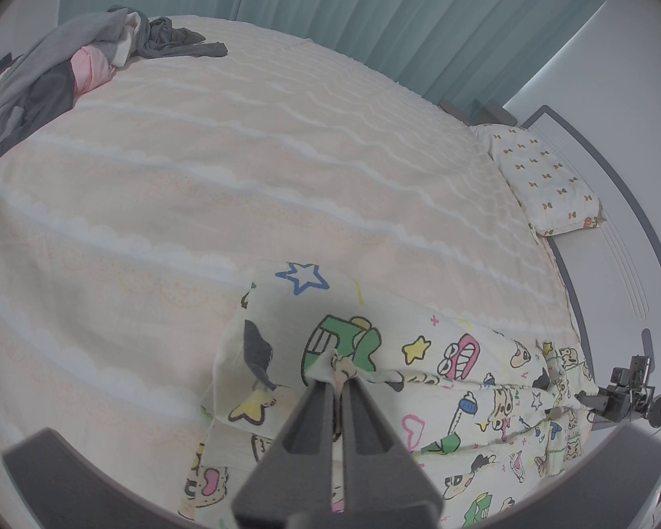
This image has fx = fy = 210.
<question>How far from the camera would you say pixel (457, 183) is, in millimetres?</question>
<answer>~340mm</answer>
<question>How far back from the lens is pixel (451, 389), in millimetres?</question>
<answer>~121mm</answer>
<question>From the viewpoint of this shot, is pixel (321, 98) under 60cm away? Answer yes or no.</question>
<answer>yes</answer>
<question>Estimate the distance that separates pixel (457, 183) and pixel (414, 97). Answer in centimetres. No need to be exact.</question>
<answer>~60cm</answer>
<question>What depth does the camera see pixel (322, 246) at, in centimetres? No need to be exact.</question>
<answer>~15cm</answer>
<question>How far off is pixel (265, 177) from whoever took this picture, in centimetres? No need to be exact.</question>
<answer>~16cm</answer>
